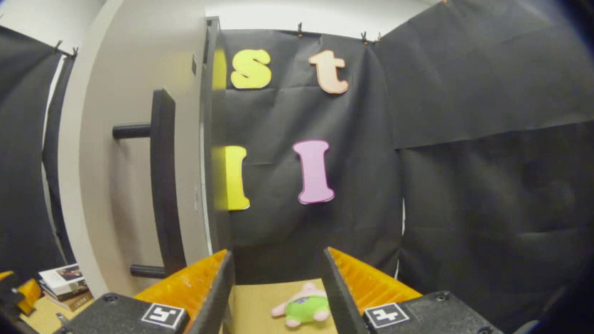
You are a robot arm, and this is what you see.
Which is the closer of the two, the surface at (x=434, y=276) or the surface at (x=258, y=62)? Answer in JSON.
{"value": "surface at (x=434, y=276)"}
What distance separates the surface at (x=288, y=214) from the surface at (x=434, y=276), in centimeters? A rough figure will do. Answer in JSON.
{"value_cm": 78}
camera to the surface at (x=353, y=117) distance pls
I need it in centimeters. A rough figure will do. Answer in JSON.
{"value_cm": 104}
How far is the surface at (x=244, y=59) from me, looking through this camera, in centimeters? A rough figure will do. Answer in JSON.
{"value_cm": 100}
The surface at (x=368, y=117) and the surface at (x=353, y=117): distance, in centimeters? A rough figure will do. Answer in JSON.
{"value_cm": 8}
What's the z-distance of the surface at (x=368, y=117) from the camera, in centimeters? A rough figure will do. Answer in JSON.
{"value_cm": 105}
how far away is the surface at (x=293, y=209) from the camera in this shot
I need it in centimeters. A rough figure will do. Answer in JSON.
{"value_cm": 100}
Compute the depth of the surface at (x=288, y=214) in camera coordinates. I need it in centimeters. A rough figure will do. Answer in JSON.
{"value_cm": 100}
